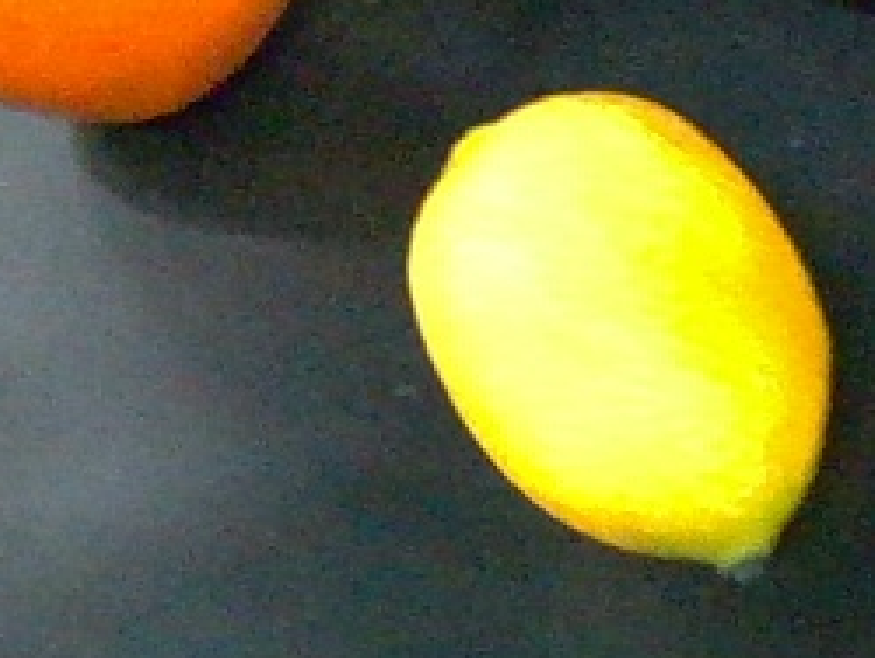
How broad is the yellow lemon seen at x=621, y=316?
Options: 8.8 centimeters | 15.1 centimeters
8.8 centimeters
